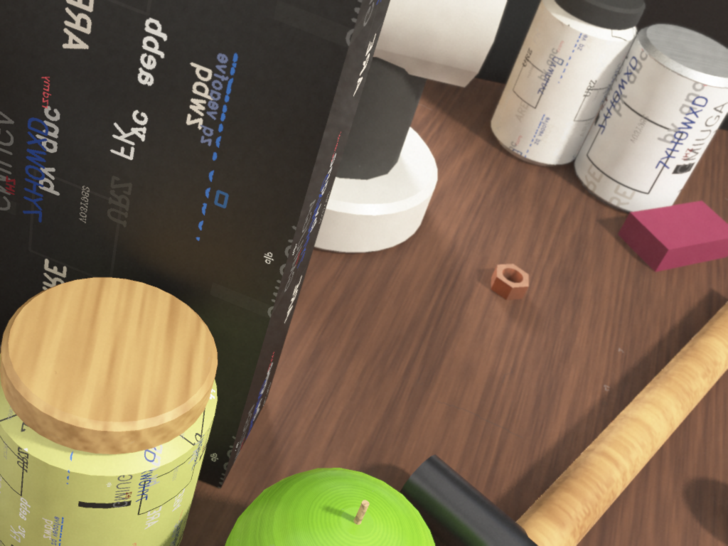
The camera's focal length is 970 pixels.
<question>Distance of the jar @ 102,415 relative to the nut @ 510,281?</question>
<answer>Somewhere around 308 millimeters.</answer>
<question>Which is the more distant of pixel 258,493 and the nut @ 510,281?</question>
<answer>The nut @ 510,281, it's more distant.</answer>
<question>What's the as-the-crow-flies distance from the can @ 655,119 to the block @ 676,235?</question>
<answer>I get 75 millimeters.</answer>
<question>More than 290 millimeters between the camera and the can @ 655,119? Return a boolean.</question>
<answer>True</answer>
<question>Estimate depth: pixel 193,246.</question>
<answer>Close to 332 millimeters.</answer>
<question>Which one is closer up, the block @ 676,235 or the jar @ 102,415?</question>
<answer>The jar.</answer>
